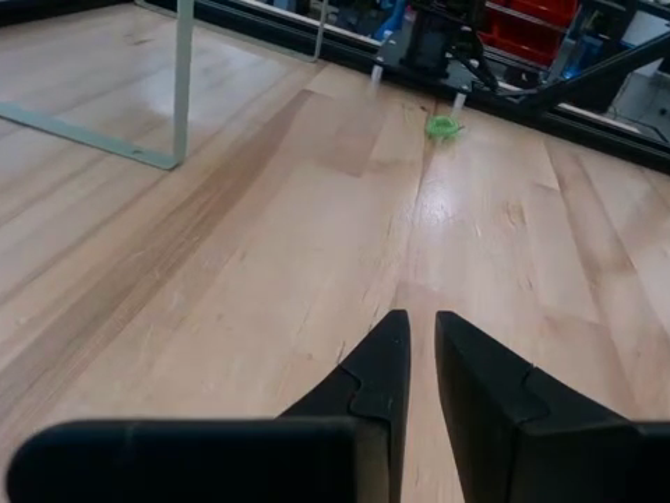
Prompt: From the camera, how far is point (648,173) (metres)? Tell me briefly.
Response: From where the picture was taken, point (648,173) is about 0.520 metres away.

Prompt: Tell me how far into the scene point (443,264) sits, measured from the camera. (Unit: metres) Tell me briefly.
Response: In this image, the depth of point (443,264) is roughly 0.287 metres.

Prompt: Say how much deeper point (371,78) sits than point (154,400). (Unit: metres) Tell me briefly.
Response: Subtracting the depth of point (154,400) from that of point (371,78) gives 0.371 metres.

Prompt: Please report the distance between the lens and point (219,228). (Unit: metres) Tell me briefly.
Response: In camera coordinates, point (219,228) has a depth of 0.270 metres.

